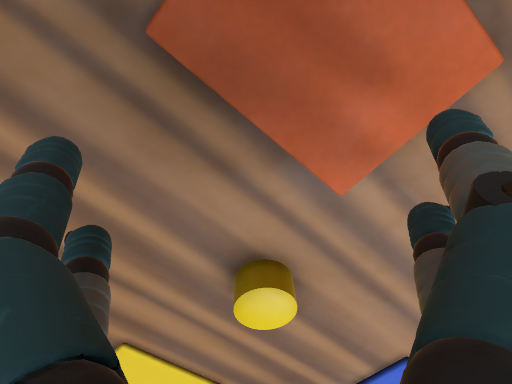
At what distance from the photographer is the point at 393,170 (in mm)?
195

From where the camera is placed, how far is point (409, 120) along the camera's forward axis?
172 millimetres

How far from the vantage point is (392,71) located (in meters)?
0.159

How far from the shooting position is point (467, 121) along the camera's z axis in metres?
0.103

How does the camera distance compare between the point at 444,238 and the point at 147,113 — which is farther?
the point at 147,113

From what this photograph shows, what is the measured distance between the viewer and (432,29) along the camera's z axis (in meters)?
0.150

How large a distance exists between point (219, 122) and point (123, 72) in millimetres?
50

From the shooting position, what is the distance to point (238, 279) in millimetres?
225

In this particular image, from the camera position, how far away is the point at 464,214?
76mm

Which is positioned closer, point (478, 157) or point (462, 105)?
point (478, 157)

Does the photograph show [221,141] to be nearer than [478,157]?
No

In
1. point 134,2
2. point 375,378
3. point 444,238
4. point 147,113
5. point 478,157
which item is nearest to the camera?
point 478,157

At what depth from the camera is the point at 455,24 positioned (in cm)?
14.9

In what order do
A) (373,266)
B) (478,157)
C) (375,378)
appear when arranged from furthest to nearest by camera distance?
(375,378), (373,266), (478,157)

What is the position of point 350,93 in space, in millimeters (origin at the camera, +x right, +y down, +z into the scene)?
(44, -46, 164)

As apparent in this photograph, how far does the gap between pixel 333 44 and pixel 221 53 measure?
49mm

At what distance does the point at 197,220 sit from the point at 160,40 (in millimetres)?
102

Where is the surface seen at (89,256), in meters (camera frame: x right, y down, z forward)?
(-0.058, 0.022, 0.121)

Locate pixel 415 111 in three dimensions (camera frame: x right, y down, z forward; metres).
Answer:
(0.078, -0.039, 0.170)

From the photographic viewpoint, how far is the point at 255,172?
0.192 meters

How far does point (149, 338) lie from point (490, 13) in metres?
0.290

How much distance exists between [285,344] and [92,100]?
224mm

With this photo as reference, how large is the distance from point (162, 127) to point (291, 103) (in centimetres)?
6.6
